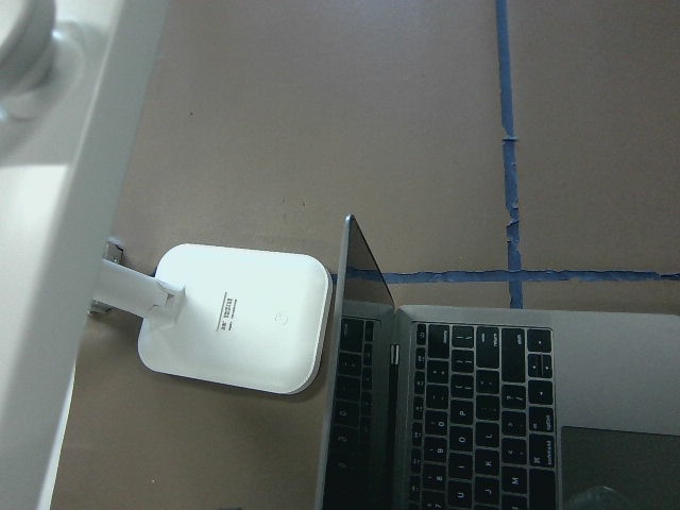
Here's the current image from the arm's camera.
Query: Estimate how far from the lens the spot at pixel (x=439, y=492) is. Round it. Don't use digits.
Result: Thirty-six centimetres.
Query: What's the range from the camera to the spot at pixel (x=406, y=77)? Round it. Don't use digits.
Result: Forty-eight centimetres.
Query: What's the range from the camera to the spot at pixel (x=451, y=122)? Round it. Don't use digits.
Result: Forty-six centimetres.
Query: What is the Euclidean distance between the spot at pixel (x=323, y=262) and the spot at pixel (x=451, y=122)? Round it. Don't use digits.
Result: Seventeen centimetres.
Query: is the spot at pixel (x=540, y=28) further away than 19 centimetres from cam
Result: Yes.
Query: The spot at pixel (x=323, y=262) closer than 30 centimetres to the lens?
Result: No.
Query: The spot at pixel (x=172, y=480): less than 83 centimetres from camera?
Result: Yes.
